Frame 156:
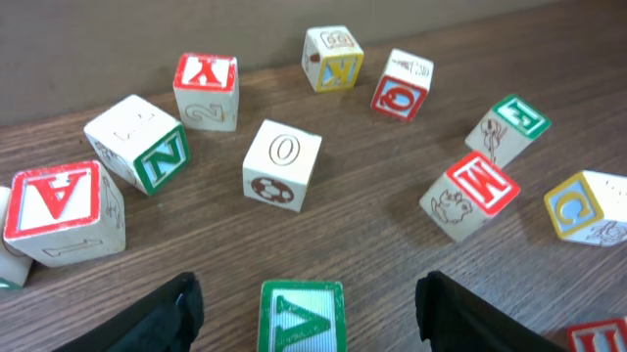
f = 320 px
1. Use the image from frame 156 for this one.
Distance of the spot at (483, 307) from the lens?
7.1 centimetres
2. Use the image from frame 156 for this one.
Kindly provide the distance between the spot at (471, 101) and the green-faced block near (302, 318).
21.2 centimetres
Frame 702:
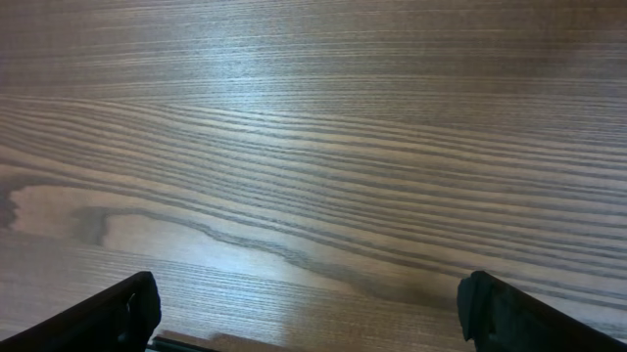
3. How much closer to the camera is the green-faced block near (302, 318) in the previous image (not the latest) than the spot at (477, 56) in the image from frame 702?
13.2 centimetres
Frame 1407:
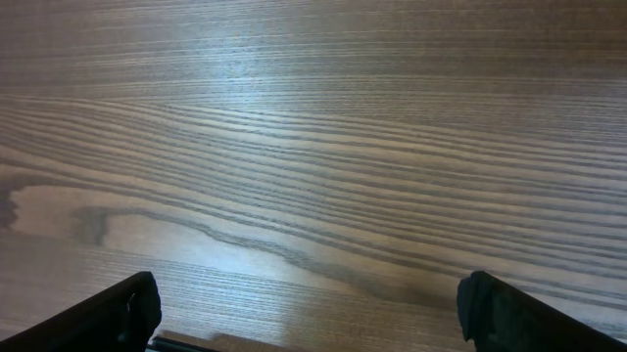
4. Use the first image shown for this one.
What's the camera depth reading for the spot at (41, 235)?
11.2 centimetres
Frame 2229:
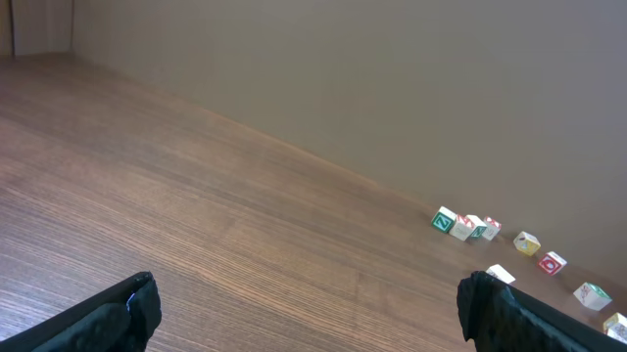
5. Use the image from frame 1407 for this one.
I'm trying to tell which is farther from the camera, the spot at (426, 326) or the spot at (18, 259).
The spot at (18, 259)
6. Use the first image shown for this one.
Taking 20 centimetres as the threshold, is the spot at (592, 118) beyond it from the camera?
Yes
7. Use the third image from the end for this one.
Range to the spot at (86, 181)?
33.6 centimetres
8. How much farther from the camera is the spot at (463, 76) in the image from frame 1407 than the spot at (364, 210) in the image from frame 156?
7.0 centimetres
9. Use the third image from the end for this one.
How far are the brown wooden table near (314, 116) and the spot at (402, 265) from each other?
14.7 centimetres
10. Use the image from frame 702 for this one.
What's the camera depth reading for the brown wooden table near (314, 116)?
27.2 centimetres
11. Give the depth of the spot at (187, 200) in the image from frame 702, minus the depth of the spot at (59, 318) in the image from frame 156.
18.7 centimetres
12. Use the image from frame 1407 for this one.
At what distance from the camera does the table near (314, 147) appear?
27.3 centimetres
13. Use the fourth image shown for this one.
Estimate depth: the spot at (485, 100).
55.2 centimetres
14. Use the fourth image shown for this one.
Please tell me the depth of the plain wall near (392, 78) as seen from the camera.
55.9 centimetres
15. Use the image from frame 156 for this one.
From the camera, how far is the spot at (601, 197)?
16.4 centimetres
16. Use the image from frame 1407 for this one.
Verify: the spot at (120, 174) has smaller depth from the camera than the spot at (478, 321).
No
